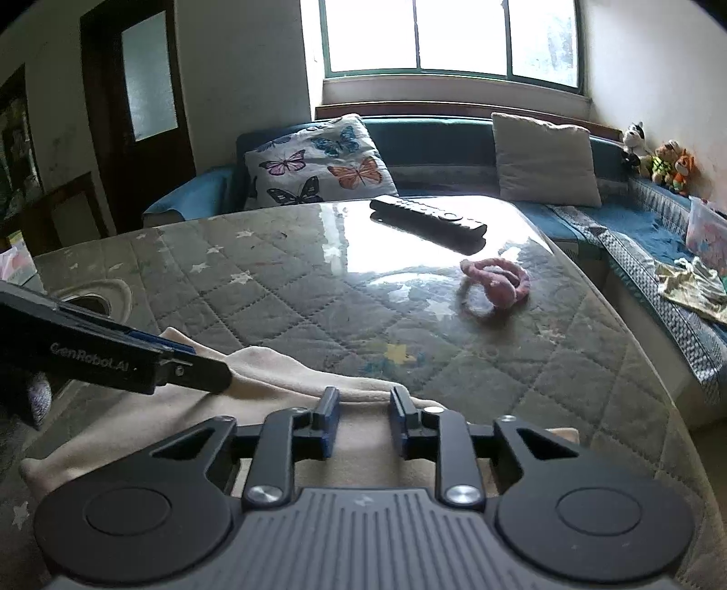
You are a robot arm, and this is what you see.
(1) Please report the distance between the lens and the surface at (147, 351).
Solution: 4.9 in
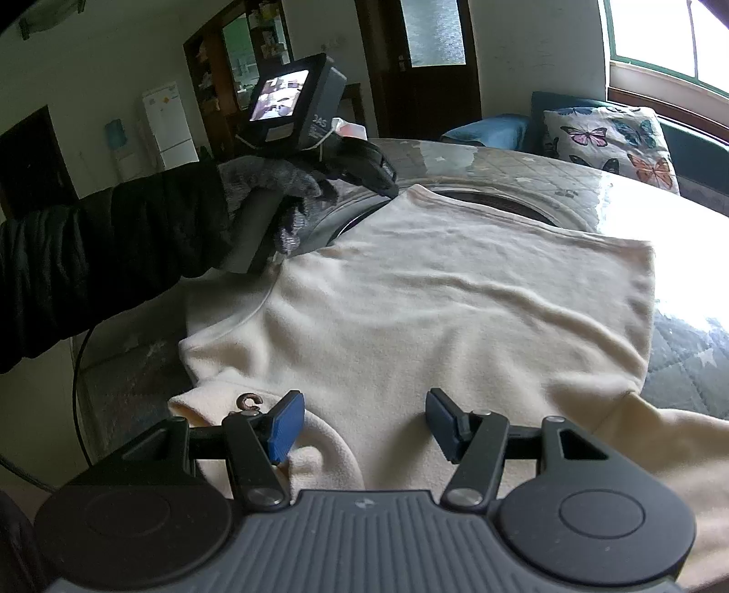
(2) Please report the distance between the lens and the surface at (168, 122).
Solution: 123.5 in
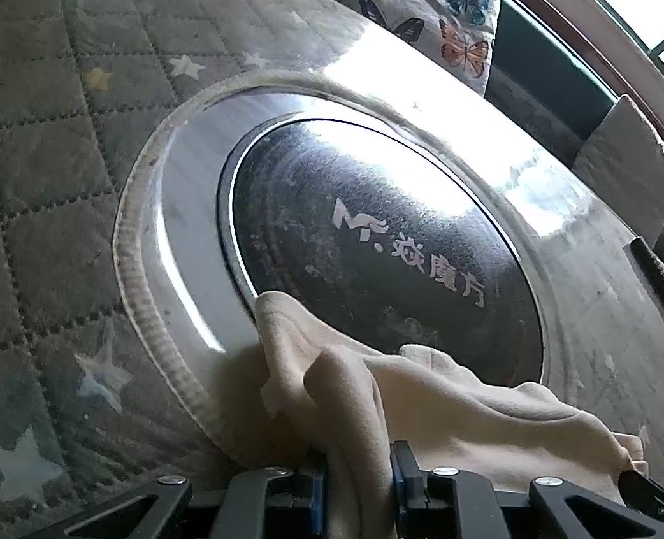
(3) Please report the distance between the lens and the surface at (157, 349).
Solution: 6.5 in
